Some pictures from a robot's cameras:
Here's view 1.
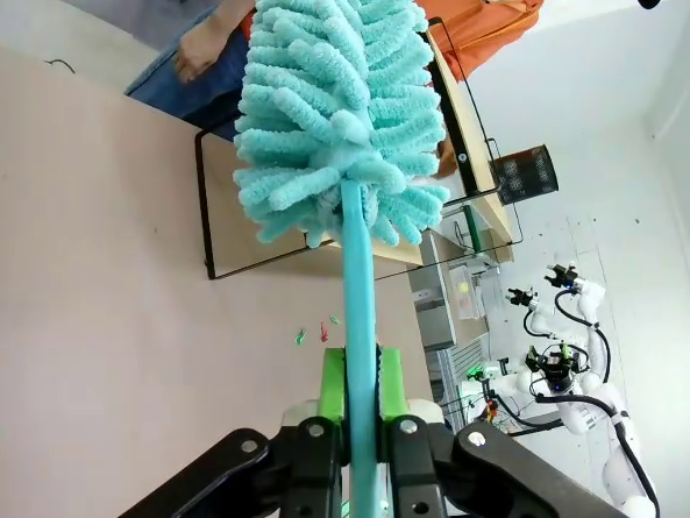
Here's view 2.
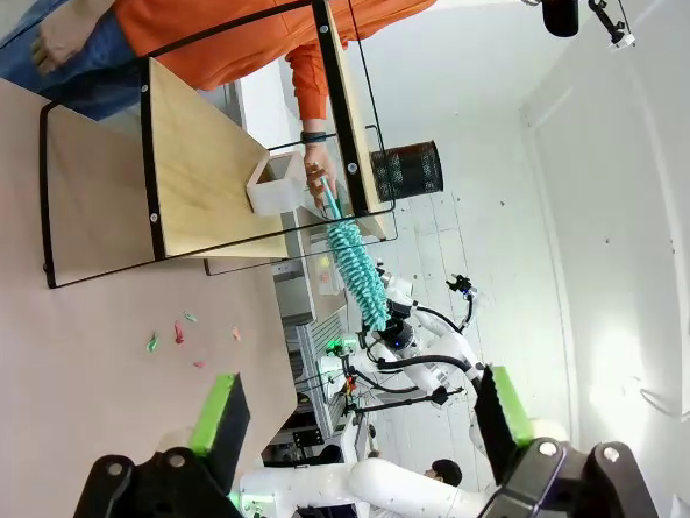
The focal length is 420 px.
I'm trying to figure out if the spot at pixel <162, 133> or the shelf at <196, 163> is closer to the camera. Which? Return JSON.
{"estimate": "spot at pixel <162, 133>"}
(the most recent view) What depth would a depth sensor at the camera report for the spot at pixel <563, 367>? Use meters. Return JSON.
{"estimate_m": 3.479}
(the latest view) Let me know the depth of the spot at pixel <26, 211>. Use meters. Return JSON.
{"estimate_m": 0.346}
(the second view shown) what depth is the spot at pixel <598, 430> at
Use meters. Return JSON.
{"estimate_m": 2.934}
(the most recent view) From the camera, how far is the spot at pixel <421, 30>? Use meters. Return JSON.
{"estimate_m": 2.172}
